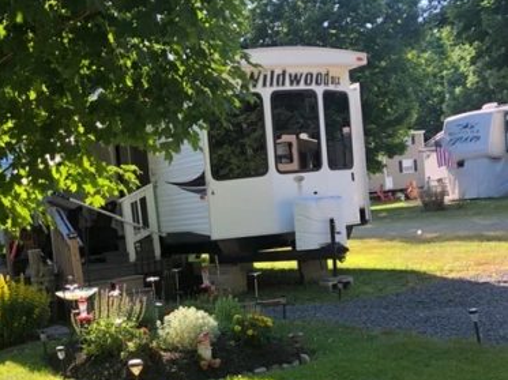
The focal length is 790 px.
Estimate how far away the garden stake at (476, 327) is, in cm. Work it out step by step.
Edge pixels: (471, 307), (481, 342)
True span ≈ 31.8 cm
Span in pixels = √((481 - 471)² + (342 - 307)²) = 36 px
Distance from the camera = focal length × true span / span in pixels = 790 × 31.8 / 36 = 697.8 cm
